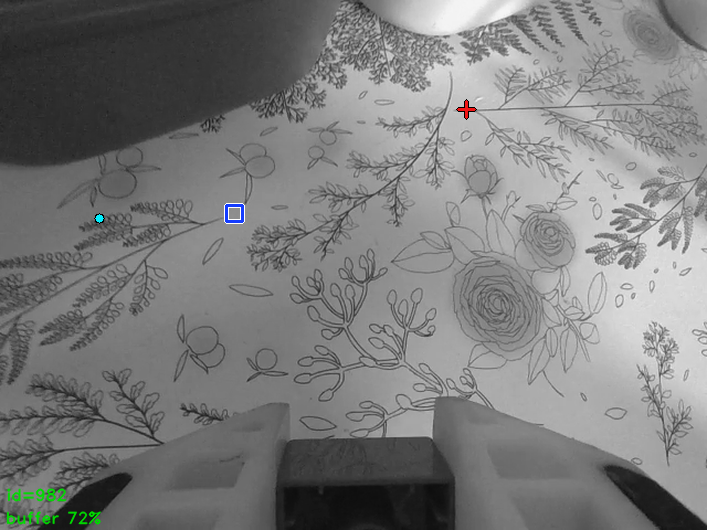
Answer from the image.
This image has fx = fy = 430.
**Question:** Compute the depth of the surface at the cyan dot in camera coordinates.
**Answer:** 13.7 centimeters or so.

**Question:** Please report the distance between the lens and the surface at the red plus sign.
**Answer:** Depth: 19.6 centimeters.

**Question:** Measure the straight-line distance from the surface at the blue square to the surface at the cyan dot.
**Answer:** 4.2 centimeters

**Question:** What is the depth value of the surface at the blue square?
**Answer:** Around 15.0 centimeters.

